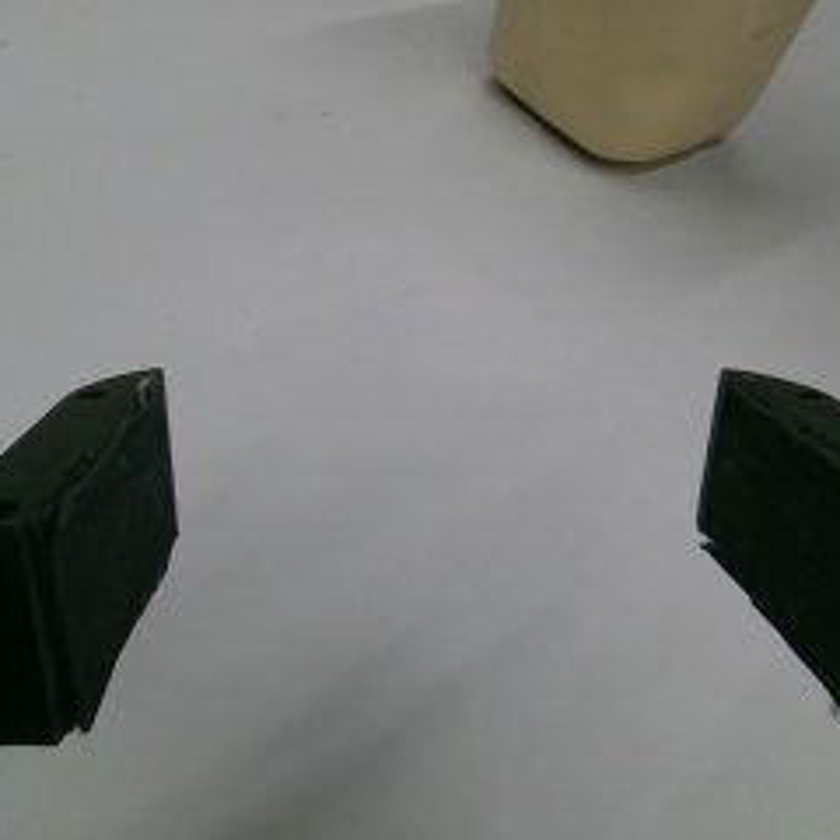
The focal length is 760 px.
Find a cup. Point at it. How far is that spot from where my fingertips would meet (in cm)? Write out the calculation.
Where the fingertips would meet: at (425, 387), depth ≈ 10.8 cm
Cup: at (642, 82), depth ≈ 24.1 cm
Forward = object depth - fingertip depth = 24.1 - 10.8 = 13.3 cm
Right of the fingertips ≈ 7.5 cm
Down from the fingertips ≈ -10.3 cm
Distance = sqrt(forward^2 + right^2 + down^2) = sqrt(13.3^2 + 7.5^2 + (-10.3)^2) = 18.4 cm
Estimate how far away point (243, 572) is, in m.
0.152
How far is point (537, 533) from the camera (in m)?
0.170
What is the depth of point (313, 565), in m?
0.156
